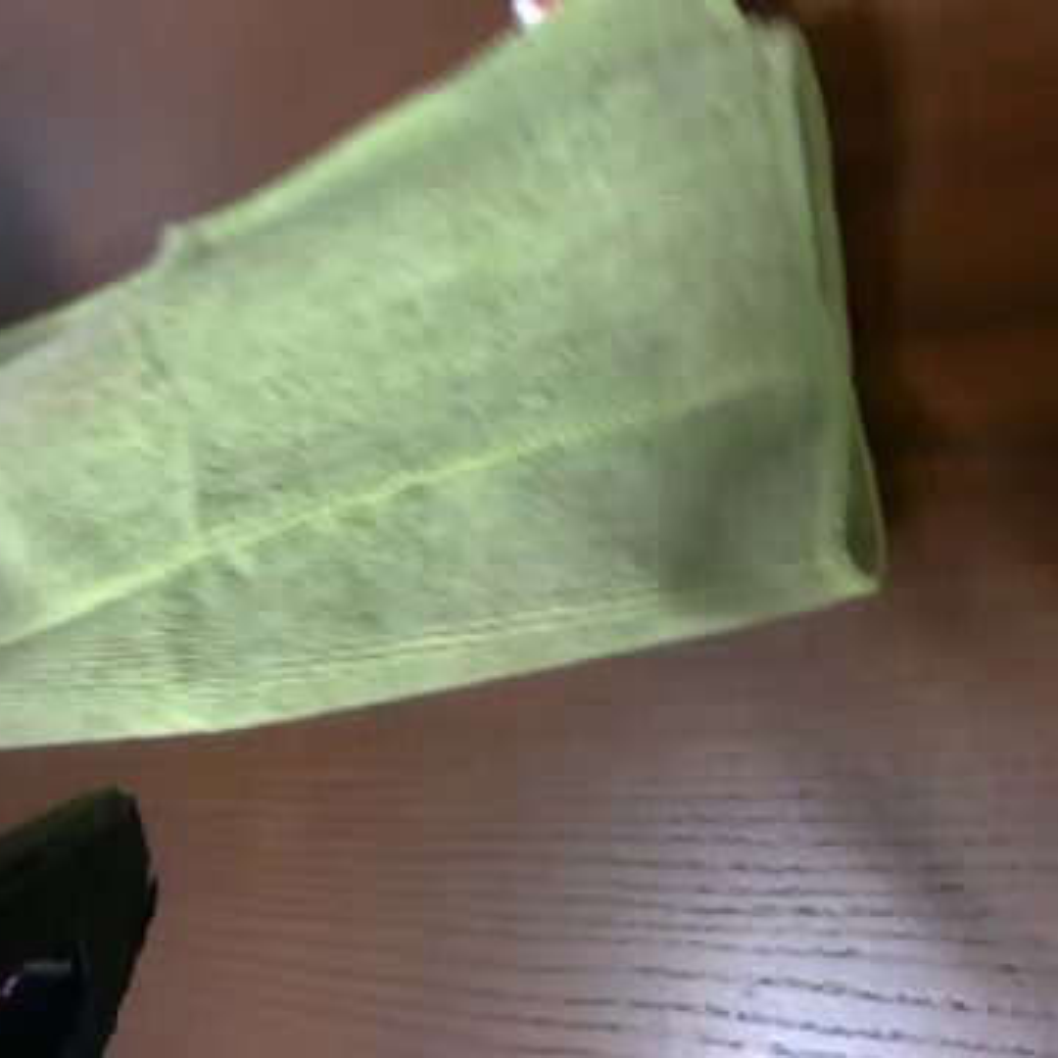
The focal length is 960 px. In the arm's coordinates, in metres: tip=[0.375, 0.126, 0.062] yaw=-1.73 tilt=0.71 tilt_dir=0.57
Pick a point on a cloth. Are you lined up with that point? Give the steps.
Cloth: at (430, 445)
Spot straight below the gripper: (825, 764)
Error right in the image ≈ -0.068 m
Error up in the image ≈ 0.056 m
Image right, in the arm's axes = (cos(yaw), sin(yaw)) = (cos(-1.73), sin(-1.73)) = (-0.159, -0.987)
Image up, in the arm's axes = (-sin(yaw), cos(yaw)) = (0.987, -0.159)
Move = error right × image right + error up × image up = -0.068 × (-0.159, -0.987) + 0.056 × (0.987, -0.159) = (0.066, 0.058) m
Goal = tip + move = (0.375, 0.126) + (0.066, 0.058) = (0.441, 0.184) m
Distance to move = √(0.066² + 0.058²) = 0.088 m
Lined up (within 0.02 m)? 0.088 ≥ 0.02, so no
